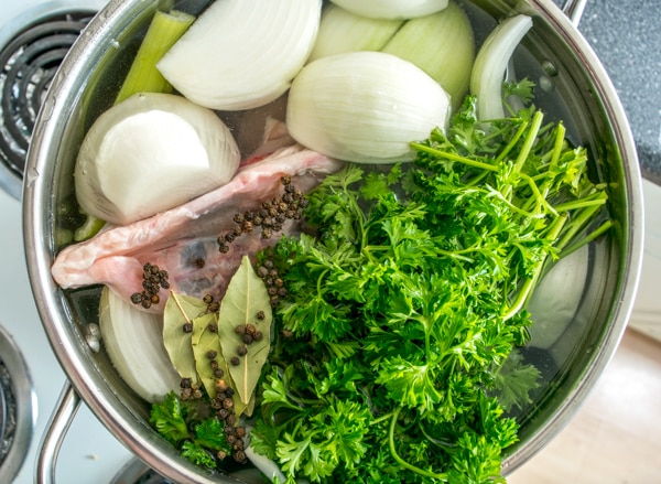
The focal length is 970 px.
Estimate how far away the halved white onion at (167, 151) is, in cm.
47.3
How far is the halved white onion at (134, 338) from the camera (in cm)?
48.1
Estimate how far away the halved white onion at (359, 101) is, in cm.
47.4
